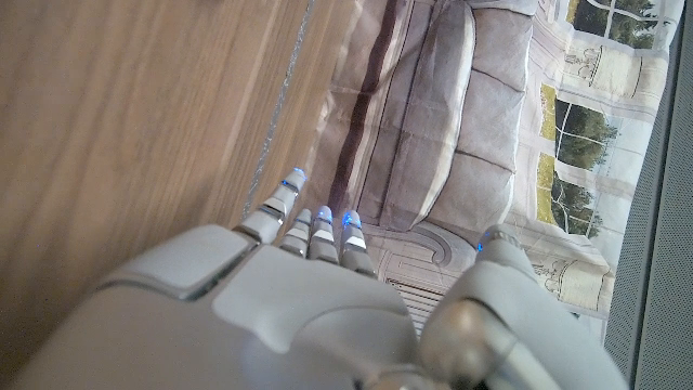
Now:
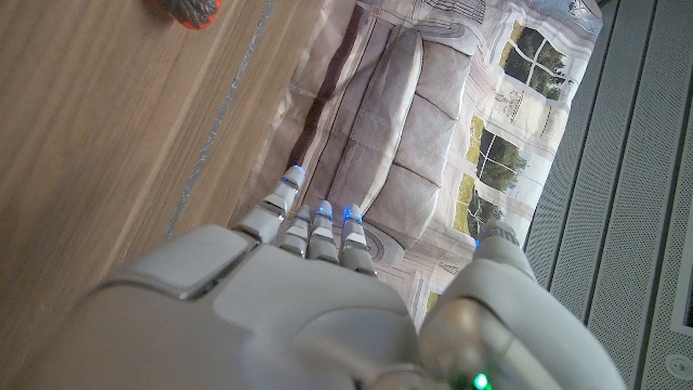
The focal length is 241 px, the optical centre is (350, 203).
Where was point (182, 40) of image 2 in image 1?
[237, 18]
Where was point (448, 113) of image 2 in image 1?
[513, 85]
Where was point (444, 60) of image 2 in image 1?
[501, 25]
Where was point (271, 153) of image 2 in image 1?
[318, 159]
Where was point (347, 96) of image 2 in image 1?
[394, 86]
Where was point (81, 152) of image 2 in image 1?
[137, 166]
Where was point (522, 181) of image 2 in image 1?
[614, 154]
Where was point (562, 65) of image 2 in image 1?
[650, 5]
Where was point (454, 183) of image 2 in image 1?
[530, 166]
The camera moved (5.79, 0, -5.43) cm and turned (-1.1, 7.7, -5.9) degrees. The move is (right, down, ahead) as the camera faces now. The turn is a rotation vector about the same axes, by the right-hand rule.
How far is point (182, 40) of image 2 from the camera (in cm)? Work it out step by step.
Match in image 1: (237, 18)
Lens distortion: small, but non-square pixels can throw off triangulation
Estimated depth: about 20.9 cm
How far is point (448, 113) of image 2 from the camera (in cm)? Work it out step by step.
Match in image 1: (513, 85)
Lens distortion: small, but non-square pixels can throw off triangulation
Estimated depth: about 65.5 cm
